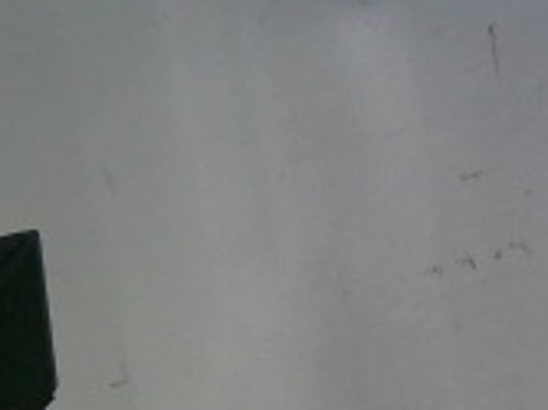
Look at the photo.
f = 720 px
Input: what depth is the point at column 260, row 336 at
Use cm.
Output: About 23.0 cm
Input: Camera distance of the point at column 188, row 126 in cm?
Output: About 22.1 cm
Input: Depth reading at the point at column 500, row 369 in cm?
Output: About 23.1 cm
